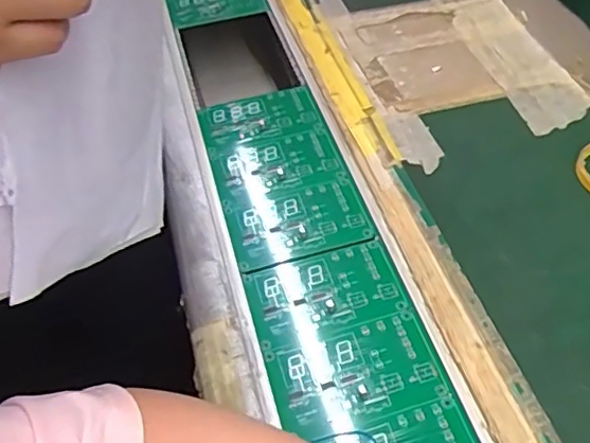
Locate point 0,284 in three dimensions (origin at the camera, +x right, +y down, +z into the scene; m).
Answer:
(-0.162, 0.035, 0.350)

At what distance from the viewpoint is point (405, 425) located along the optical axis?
43.2 cm

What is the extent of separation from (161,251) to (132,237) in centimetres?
5.7

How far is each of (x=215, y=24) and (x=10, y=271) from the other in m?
0.598

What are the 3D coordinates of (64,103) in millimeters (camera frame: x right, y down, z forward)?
(-131, -67, 358)

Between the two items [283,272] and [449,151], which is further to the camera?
[449,151]

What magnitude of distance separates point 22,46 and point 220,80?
0.649m

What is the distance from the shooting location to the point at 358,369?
1.521 feet

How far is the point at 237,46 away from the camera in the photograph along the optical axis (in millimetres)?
899

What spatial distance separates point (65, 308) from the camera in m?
0.507

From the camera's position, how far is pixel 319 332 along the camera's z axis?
1.600 ft

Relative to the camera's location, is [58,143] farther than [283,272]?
No

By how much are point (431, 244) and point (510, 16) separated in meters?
0.425

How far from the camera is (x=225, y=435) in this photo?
0.373 m

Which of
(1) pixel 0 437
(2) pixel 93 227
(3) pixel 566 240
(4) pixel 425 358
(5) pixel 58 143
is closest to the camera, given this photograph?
(1) pixel 0 437

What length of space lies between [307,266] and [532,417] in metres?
0.217

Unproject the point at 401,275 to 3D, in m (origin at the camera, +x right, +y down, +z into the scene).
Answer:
(0.091, 0.045, 0.516)

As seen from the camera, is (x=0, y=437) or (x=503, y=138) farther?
(x=503, y=138)

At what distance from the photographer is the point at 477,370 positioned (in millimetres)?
445

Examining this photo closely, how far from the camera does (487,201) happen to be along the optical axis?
56.3cm

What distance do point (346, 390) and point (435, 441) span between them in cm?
7.3

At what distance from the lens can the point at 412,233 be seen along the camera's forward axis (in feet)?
1.767

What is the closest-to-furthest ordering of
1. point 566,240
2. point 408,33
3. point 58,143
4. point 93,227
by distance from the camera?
point 58,143 → point 93,227 → point 566,240 → point 408,33
